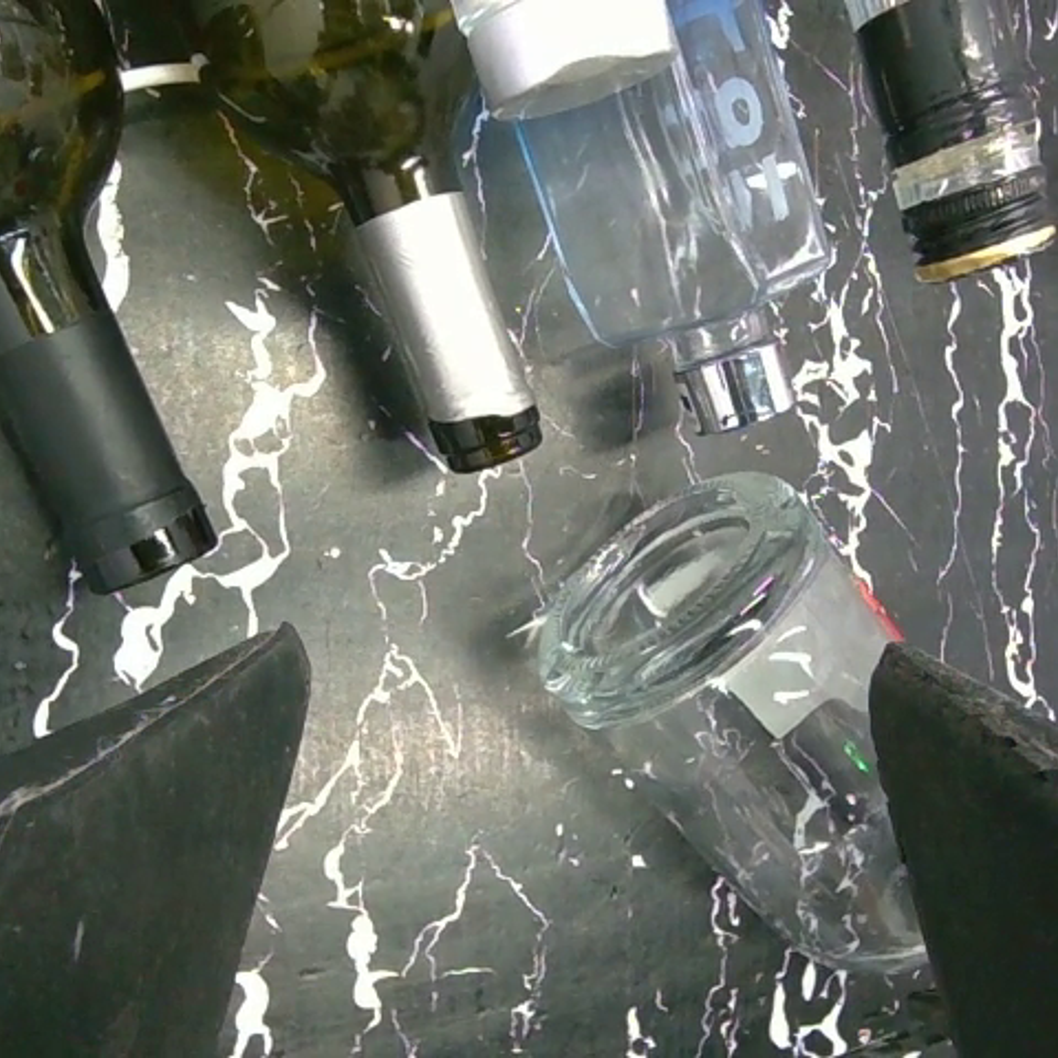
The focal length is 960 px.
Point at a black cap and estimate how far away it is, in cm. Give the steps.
Location: (486, 441)
Endpoints: (439, 449), (540, 435)
Apparent size = sqrt((540 - 439)^2 + (449 - 435)^2) = 102 px
True size: about 2.6 cm
Distance = focal length * true size / apparent size = 960 * 2.6 / 102 = 24.5 cm
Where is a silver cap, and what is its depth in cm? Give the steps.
Location: (732, 386)
Endpoints: (686, 405), (787, 373)
Apparent size = sqrt((787 - 686)^2 + (405 - 373)^2) = 106 px
True size: about 3.1 cm
Distance = focal length * true size / apparent size = 960 * 3.1 / 106 = 28.1 cm
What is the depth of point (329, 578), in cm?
27.9
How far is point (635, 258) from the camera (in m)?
0.272
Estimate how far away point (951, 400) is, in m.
0.401
